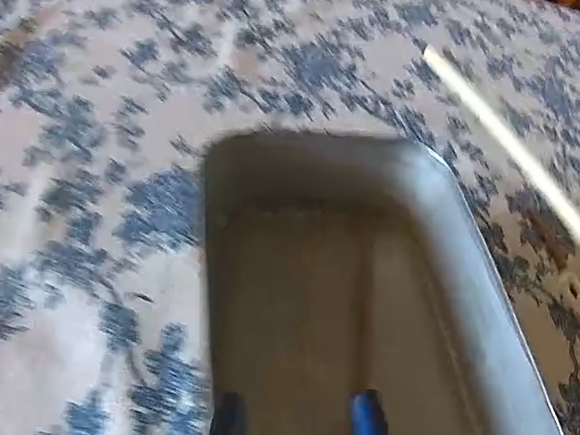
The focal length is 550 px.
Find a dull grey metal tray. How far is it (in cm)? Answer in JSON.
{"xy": [349, 262], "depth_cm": 28.3}
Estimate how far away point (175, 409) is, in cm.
21.8
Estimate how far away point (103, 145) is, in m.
0.319
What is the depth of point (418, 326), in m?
0.264
